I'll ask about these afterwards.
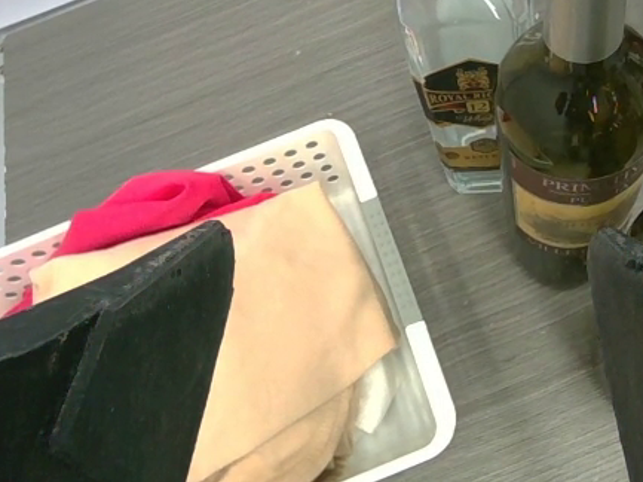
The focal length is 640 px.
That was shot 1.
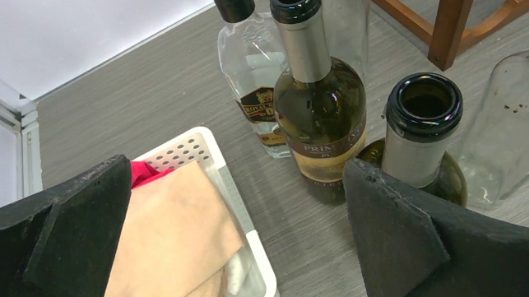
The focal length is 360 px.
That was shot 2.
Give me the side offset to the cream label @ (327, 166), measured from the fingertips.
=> 7.6 centimeters right.
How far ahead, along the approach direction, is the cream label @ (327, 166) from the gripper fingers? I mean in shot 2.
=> 8.6 centimeters.
